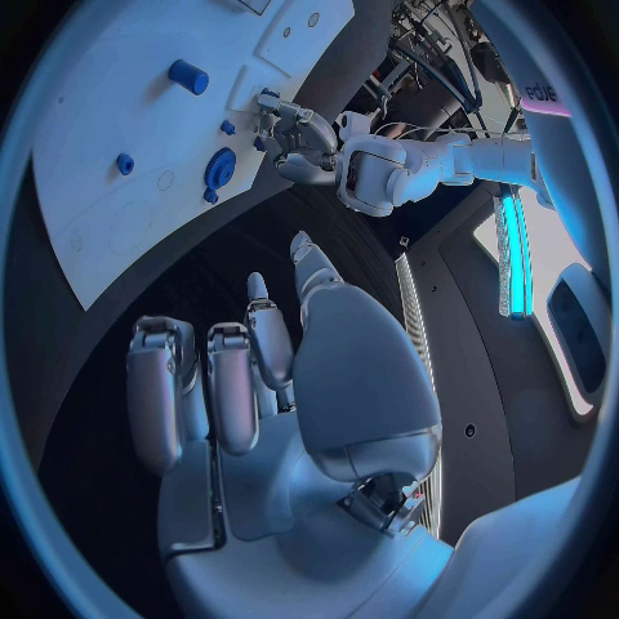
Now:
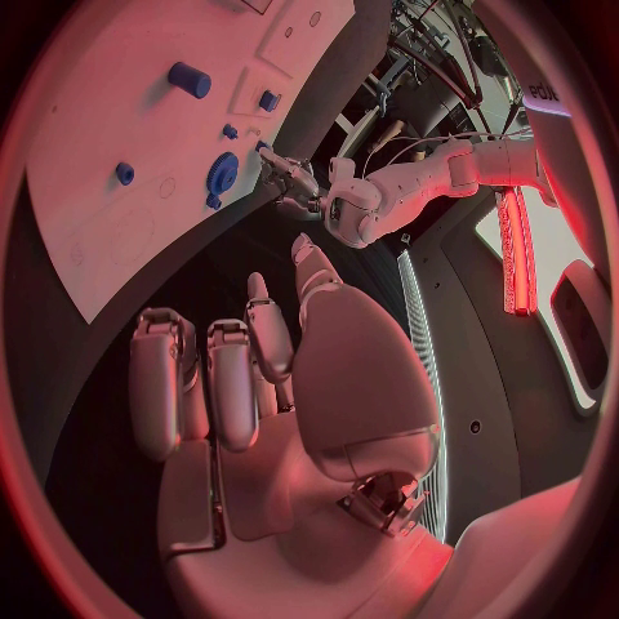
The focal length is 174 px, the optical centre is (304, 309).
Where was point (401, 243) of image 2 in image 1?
[400, 245]
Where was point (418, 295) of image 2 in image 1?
[415, 300]
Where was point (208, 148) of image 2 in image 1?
[206, 143]
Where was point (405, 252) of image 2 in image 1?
[403, 254]
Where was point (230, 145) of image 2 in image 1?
[227, 140]
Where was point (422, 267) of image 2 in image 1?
[420, 270]
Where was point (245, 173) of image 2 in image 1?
[243, 169]
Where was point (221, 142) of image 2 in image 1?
[218, 138]
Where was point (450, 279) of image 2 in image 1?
[448, 283]
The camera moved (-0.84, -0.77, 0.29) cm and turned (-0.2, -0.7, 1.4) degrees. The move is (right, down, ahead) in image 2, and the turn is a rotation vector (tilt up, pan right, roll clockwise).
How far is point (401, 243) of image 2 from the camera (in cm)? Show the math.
In image 1: (400, 245)
Lens distortion: too large to triangulate
Estimated depth ≈ 266.2 cm
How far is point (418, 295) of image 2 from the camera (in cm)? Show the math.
In image 1: (415, 300)
Lens distortion: too large to triangulate
Estimated depth ≈ 207.3 cm
